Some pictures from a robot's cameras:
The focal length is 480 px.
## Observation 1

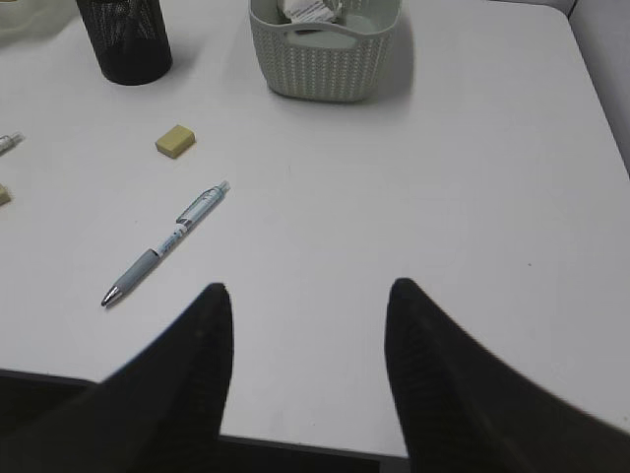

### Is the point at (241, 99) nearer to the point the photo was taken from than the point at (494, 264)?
Nope.

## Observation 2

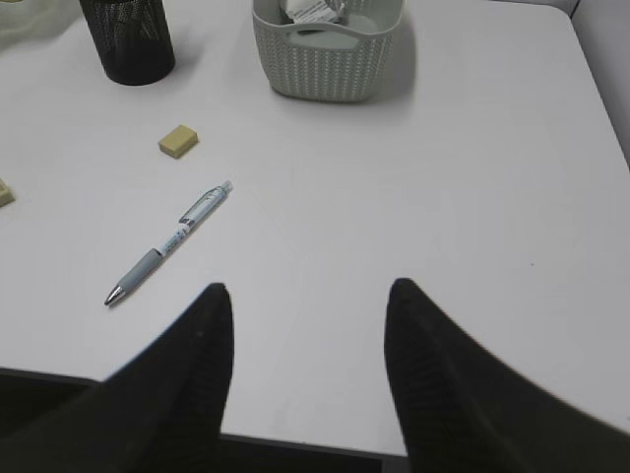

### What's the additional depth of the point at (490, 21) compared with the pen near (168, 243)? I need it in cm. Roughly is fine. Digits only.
22

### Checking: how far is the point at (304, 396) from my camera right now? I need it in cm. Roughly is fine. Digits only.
33

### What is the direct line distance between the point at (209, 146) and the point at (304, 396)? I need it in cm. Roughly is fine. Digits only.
26

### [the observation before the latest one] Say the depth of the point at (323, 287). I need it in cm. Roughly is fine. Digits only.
38

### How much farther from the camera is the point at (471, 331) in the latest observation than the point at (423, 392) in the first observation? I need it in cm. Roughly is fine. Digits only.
27

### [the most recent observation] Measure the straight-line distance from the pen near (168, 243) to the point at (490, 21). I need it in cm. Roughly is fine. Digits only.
49

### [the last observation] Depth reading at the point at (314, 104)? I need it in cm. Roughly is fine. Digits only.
52

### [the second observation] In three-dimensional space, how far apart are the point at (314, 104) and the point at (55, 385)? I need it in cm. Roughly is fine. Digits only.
35

